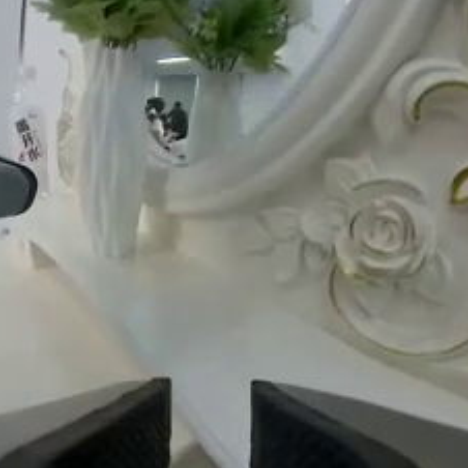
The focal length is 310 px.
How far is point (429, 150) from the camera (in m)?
0.162
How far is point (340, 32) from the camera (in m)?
0.172
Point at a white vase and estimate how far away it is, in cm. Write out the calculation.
Position in the image: (112, 129)
Edges: (79, 149), (145, 152)
Apparent span = √((145 − 79)² + (152 − 149)²) = 66 px
Real span ≈ 6.4 cm
Distance from the camera = focal length × real span / apparent span = 310 × 6.4 / 66 = 30.1 cm
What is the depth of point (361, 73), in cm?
17.0
